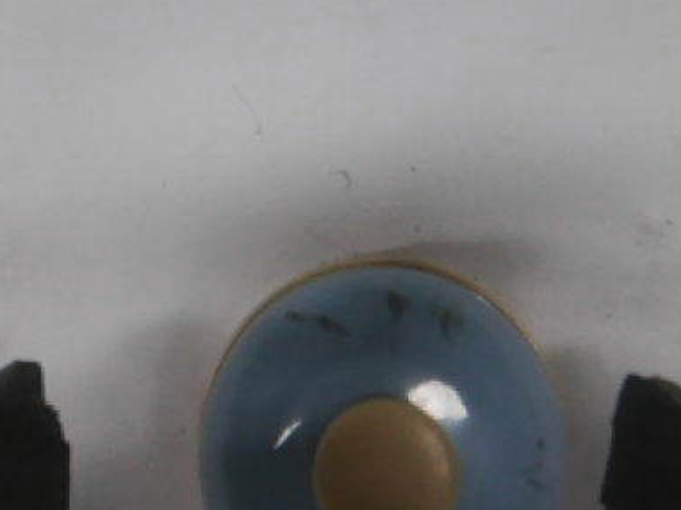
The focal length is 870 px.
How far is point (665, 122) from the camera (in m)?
0.173
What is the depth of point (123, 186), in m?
0.173
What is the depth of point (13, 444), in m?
0.096
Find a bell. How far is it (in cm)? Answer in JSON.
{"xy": [380, 469], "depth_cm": 12.2}
